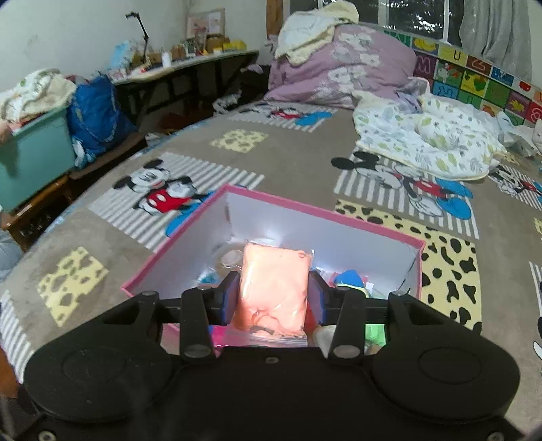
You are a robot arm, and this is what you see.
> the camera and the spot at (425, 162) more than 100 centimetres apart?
no
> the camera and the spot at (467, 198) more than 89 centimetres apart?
no
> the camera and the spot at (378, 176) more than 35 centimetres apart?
yes
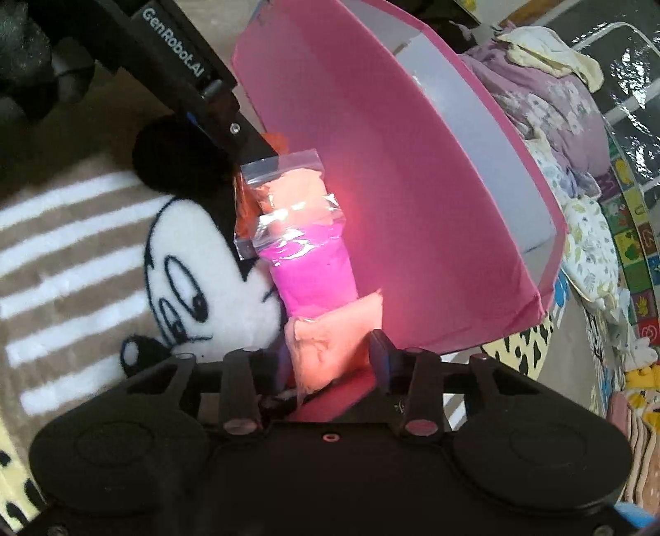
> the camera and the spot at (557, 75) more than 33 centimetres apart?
yes
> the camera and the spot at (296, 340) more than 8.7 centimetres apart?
yes
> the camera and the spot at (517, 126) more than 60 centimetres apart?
yes
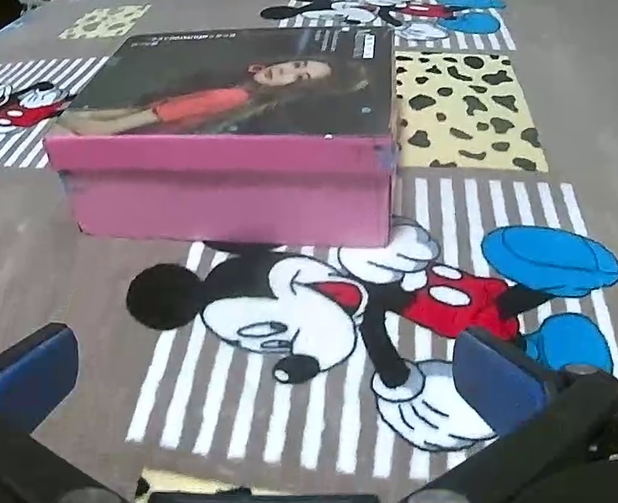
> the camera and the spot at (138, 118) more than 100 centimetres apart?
no
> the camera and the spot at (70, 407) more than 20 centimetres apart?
yes
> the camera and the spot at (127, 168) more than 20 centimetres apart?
yes
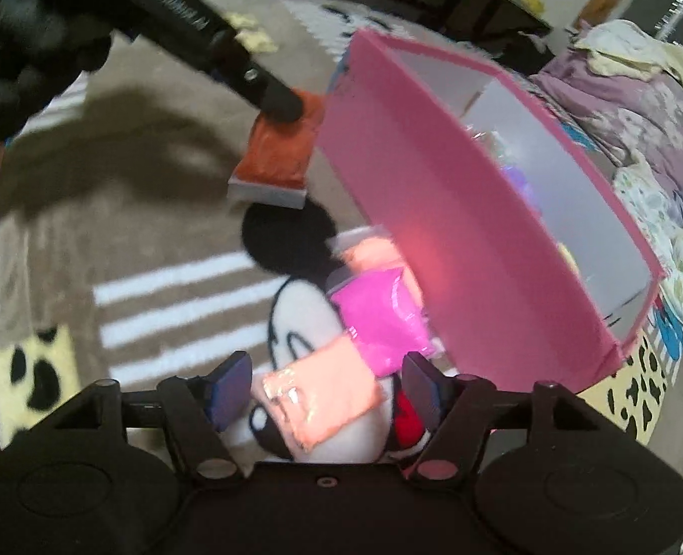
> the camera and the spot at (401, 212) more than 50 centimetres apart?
no
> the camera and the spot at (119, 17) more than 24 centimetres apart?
no
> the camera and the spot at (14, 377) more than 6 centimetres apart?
yes
